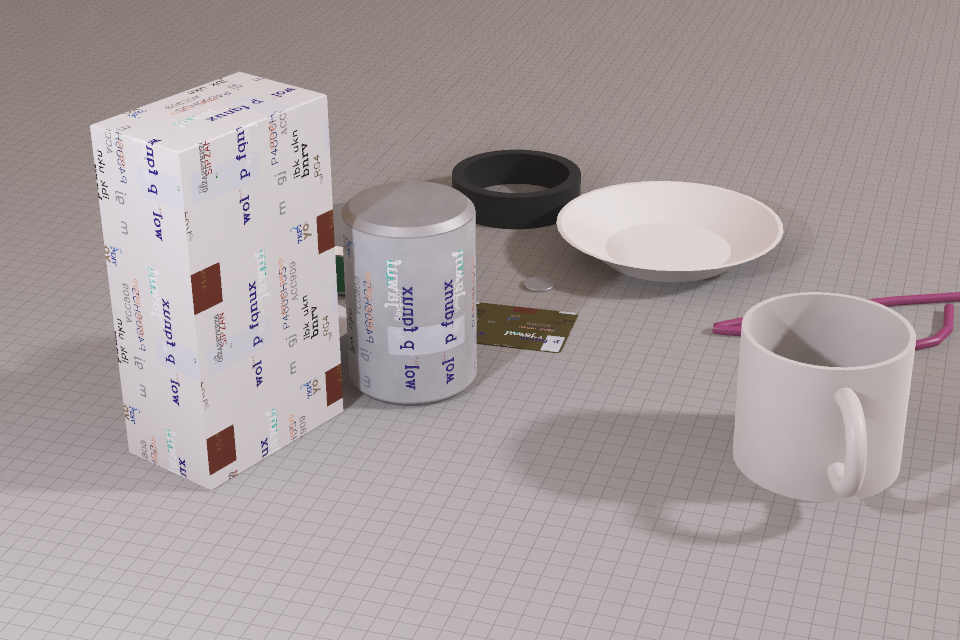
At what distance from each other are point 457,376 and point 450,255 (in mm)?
76

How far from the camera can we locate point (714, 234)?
3.733 ft

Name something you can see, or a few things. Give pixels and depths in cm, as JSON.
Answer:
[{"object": "card", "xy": [523, 327], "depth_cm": 102.2}, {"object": "box", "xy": [221, 272], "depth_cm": 82.1}]

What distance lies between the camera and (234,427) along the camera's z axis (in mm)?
861

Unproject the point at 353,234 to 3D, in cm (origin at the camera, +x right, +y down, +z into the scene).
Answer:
(-6.9, -4.6, 90.1)

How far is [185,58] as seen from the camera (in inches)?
59.38

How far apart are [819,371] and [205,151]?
12.44 inches

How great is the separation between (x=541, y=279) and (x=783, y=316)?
0.23 m

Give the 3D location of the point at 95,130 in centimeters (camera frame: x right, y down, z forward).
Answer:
(-18.7, -9.2, 80.9)

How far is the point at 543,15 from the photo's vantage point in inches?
63.81

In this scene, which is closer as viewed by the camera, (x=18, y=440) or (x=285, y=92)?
(x=285, y=92)

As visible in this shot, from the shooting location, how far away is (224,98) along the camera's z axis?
0.84m

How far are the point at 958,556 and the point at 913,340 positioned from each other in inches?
4.36

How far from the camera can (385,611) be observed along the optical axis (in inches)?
30.22

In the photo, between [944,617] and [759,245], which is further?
[759,245]

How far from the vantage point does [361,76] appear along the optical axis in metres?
1.46

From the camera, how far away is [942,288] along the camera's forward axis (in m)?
1.07

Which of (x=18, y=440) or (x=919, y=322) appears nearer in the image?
(x=18, y=440)
